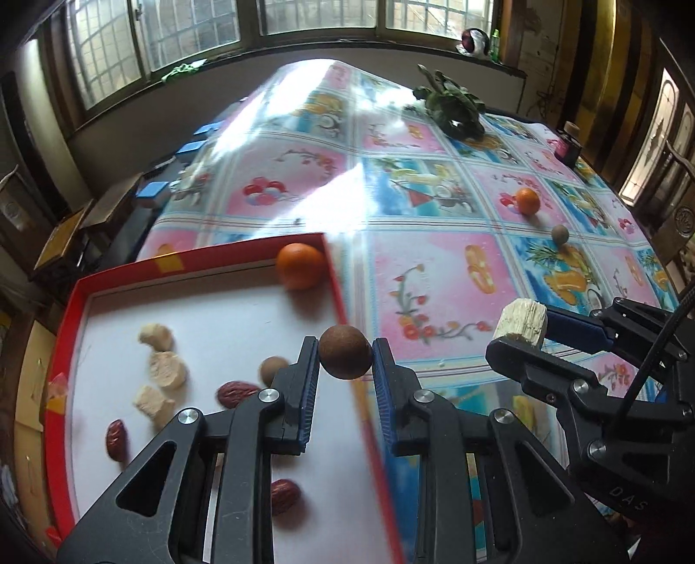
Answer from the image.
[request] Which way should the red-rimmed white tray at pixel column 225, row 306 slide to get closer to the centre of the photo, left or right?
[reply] Right.
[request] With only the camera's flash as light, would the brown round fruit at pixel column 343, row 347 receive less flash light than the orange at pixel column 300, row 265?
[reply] No.
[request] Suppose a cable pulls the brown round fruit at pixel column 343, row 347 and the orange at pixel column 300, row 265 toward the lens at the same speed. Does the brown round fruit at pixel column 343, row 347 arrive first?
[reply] Yes.
